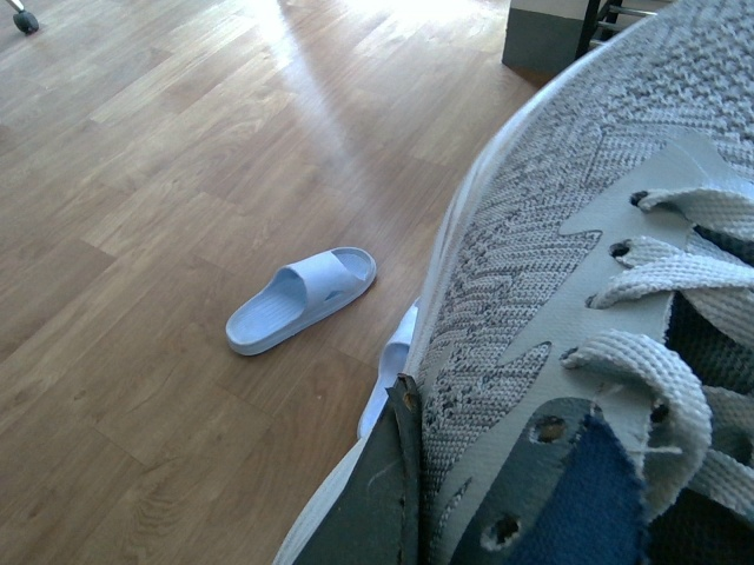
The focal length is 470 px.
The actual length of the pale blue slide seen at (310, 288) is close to 0.228 m.
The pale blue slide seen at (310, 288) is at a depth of 0.633 m.
